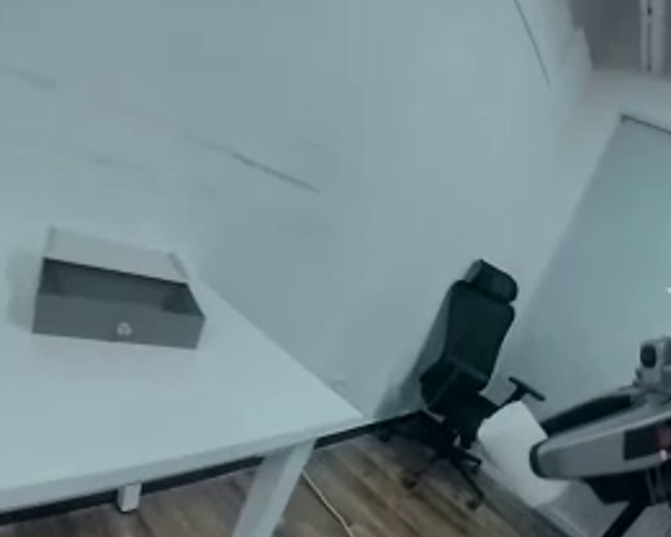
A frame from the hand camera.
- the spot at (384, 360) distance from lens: 171.1 centimetres
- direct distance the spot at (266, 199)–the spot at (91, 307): 60.7 centimetres
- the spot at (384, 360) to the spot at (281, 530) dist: 86.7 centimetres
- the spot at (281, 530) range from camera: 109.5 centimetres
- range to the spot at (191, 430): 38.7 centimetres
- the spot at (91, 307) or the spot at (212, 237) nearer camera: the spot at (91, 307)
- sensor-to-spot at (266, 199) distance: 101.6 centimetres
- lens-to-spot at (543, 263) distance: 212.7 centimetres
